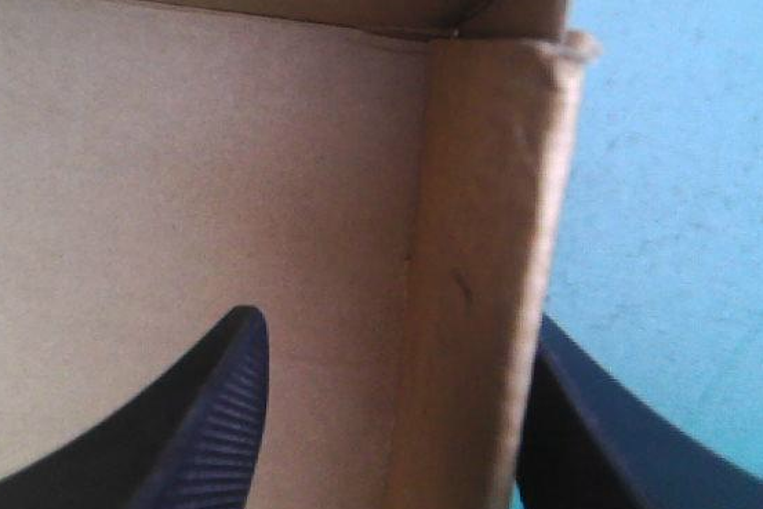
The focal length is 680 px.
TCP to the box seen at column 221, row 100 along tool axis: 77 mm
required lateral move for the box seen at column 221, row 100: left
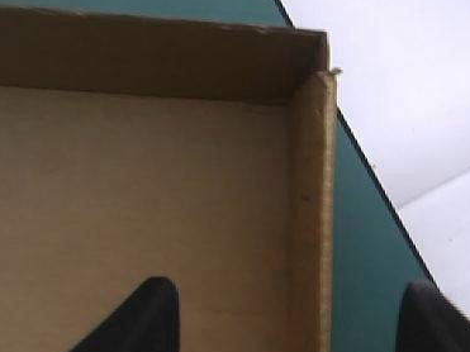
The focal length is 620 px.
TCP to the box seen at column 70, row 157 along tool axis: 146 mm
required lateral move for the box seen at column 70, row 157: left
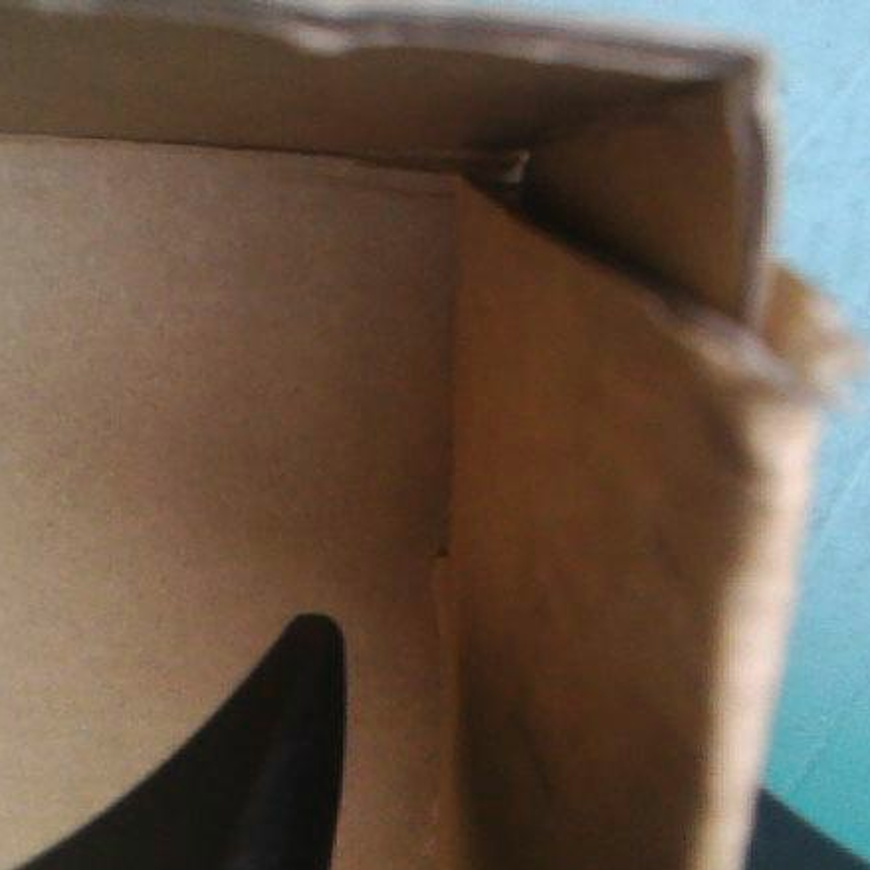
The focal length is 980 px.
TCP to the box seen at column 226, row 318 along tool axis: 38 mm
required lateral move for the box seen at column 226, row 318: left
